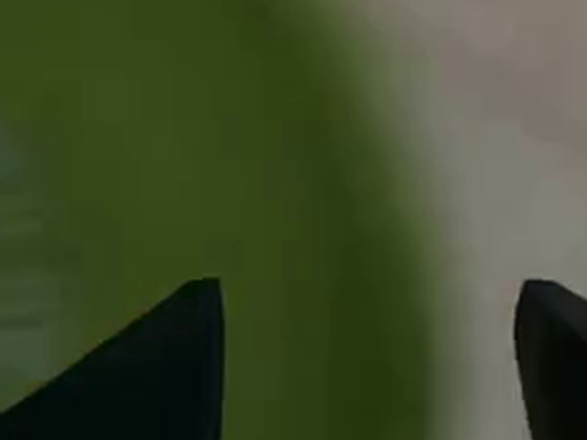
Measured from the camera, point (176, 138) is 16.8 centimeters away.
Point (108, 333) is at a depth of 17.0 centimeters.
From the viewpoint of this photo, point (385, 261) is 17.8 centimeters away.
In this image, the depth of point (76, 268) is roughly 16.8 centimeters.
